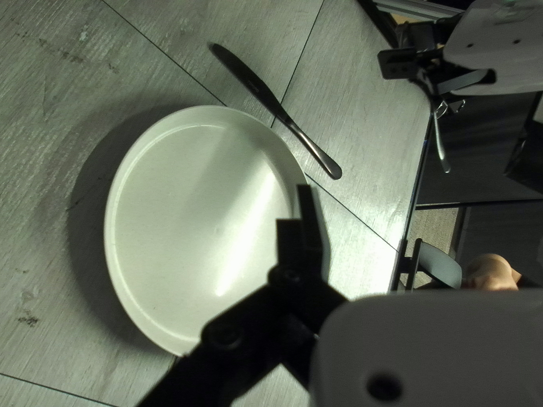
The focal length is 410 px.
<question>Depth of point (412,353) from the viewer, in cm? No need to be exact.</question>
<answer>7</answer>
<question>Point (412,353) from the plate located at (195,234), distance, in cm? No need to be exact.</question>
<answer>36</answer>
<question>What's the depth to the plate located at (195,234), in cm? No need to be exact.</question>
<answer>41</answer>
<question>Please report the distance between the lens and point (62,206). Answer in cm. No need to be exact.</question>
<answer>34</answer>
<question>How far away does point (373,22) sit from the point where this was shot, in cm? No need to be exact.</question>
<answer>66</answer>
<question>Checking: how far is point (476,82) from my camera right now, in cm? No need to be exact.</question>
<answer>36</answer>
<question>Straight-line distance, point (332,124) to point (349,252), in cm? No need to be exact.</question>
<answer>18</answer>
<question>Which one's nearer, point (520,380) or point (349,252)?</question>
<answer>point (520,380)</answer>
